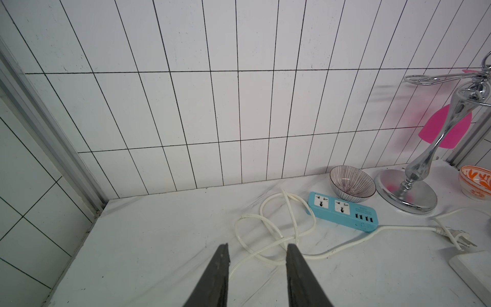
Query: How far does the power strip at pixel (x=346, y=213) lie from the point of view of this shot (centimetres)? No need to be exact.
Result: Roughly 40 centimetres from the viewpoint.
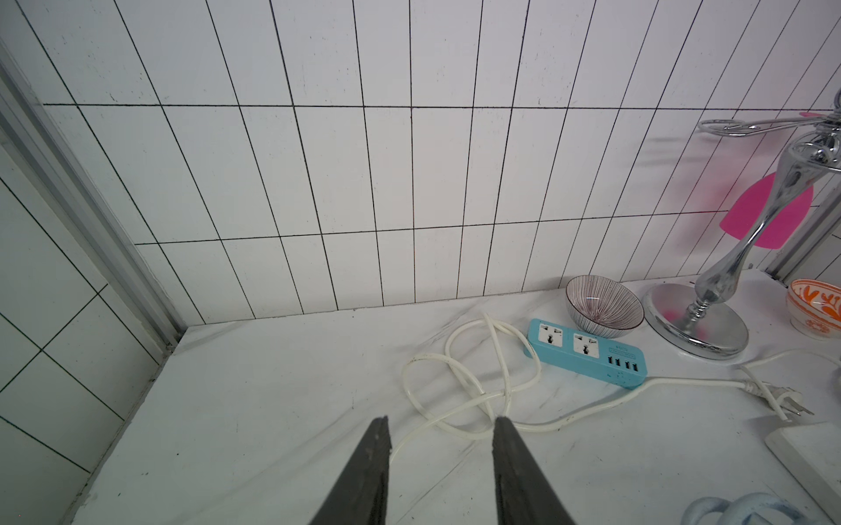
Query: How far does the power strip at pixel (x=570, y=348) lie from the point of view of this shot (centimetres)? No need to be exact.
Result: Roughly 41 centimetres from the viewpoint.
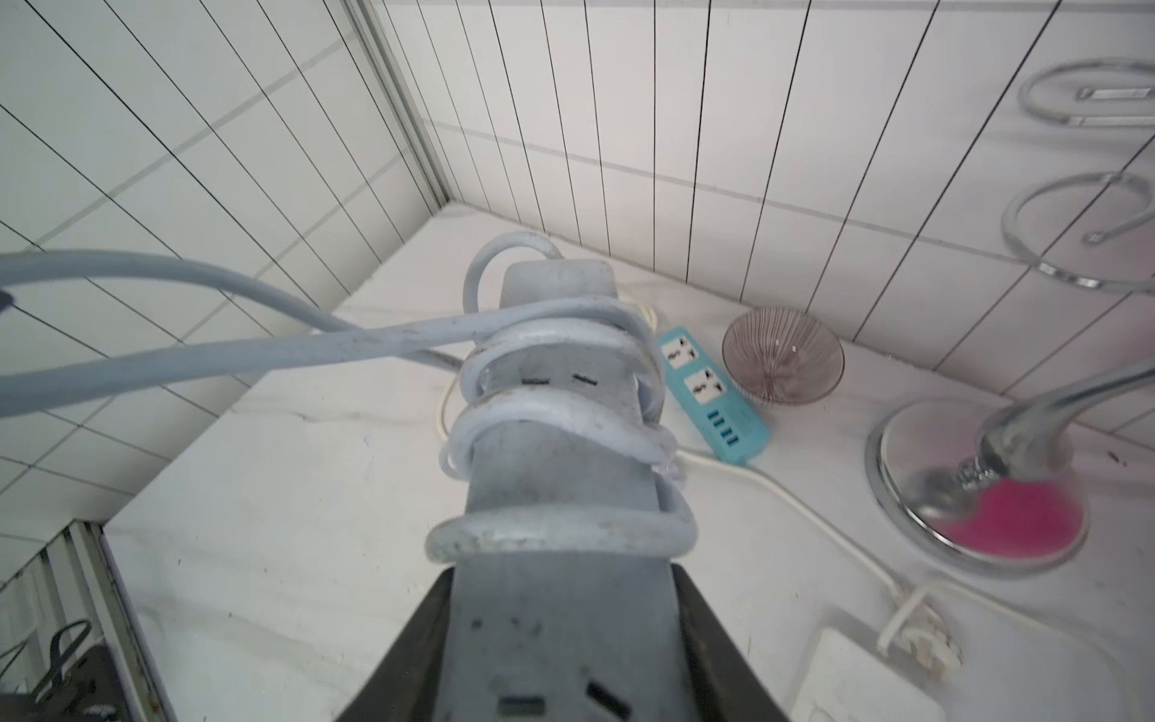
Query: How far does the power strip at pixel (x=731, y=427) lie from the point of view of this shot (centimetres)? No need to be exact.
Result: Roughly 41 centimetres from the viewpoint.
